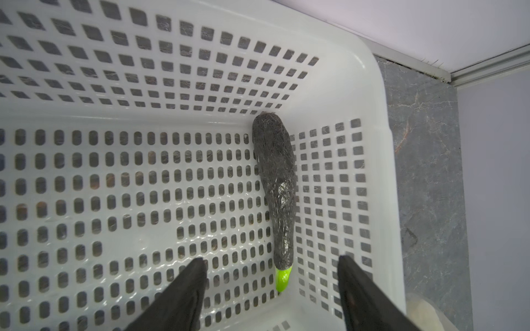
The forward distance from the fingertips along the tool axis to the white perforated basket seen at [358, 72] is 85 mm.
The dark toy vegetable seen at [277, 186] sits 88 mm from the gripper's fingertips.
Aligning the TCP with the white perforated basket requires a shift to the right.
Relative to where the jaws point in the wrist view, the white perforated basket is 82 mm up.
